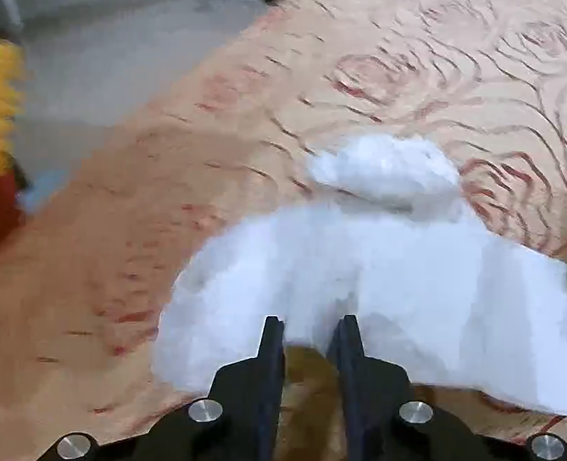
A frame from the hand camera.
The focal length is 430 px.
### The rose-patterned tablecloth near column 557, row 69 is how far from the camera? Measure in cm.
24.4

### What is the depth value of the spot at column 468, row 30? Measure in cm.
30.1

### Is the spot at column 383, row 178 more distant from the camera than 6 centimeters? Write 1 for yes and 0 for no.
1

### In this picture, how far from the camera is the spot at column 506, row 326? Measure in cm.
12.4

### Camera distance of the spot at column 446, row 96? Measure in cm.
23.4

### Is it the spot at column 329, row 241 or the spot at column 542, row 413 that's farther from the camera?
spot at column 329, row 241

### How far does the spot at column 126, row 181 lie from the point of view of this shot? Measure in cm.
23.1

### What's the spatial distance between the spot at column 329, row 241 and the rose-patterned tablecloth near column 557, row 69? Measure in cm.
23.2

